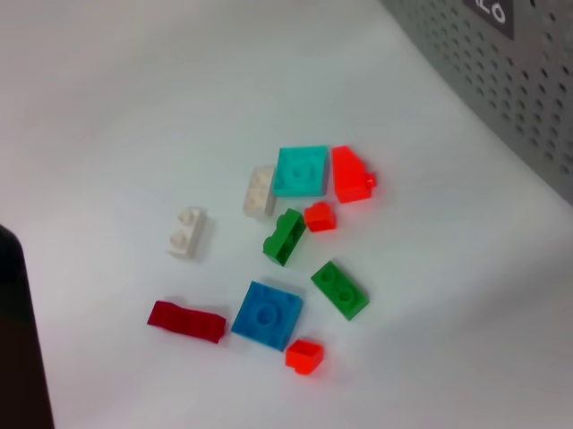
<question>i need the depth for the spot at pixel (x=61, y=165)
I need it in mm. Roughly is fine. Leave out the unit.</question>
<answer>425</answer>
<question>i need the depth for the spot at pixel (x=40, y=303)
I need it in mm. Roughly is fine. Leave out the unit.</question>
<answer>373</answer>
<question>i need the depth for the spot at pixel (x=120, y=393)
I need it in mm. Roughly is fine. Leave out the unit.</question>
<answer>323</answer>
<question>i need the depth for the spot at pixel (x=230, y=247)
I need it in mm. Roughly is fine. Leave out the unit.</question>
<answer>343</answer>
<question>i need the depth for the spot at pixel (x=256, y=335)
I need it in mm. Roughly is fine. Leave out the unit.</question>
<answer>301</answer>
<question>i need the depth for the spot at pixel (x=431, y=305)
I need it in mm. Roughly is fine. Leave out the unit.</question>
<answer>286</answer>
<question>camera to the spot at pixel (x=476, y=80) distance pls
I need it in mm. Roughly is fine. Leave out the unit.</question>
<answer>279</answer>
